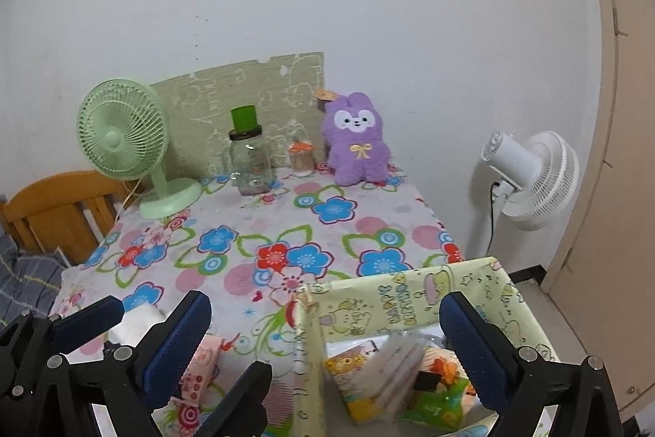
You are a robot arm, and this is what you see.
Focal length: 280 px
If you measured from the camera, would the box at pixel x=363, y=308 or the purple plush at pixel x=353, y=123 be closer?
the box
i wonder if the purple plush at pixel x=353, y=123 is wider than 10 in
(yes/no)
No.
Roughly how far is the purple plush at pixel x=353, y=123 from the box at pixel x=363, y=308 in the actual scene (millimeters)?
It comes to 435 mm.
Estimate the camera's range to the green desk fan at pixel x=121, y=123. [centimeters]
Its depth is about 39.3 cm.
